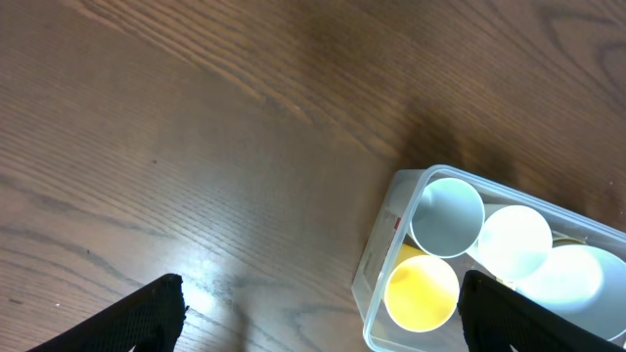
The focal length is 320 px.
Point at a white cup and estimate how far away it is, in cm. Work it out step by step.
Pixel: (512, 247)
Opposite edges: (481, 231), (547, 254)
Span in the image = √((547 − 481)² + (254 − 231)²) = 70 px
Real span ≈ 7.3 cm
Depth = focal length × real span ÷ span in the image = 320 × 7.3 ÷ 70 = 33.4 cm
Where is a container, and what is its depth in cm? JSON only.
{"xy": [387, 337], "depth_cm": 31.5}
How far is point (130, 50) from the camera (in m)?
0.331
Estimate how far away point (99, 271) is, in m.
0.347
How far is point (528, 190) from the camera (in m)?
0.411
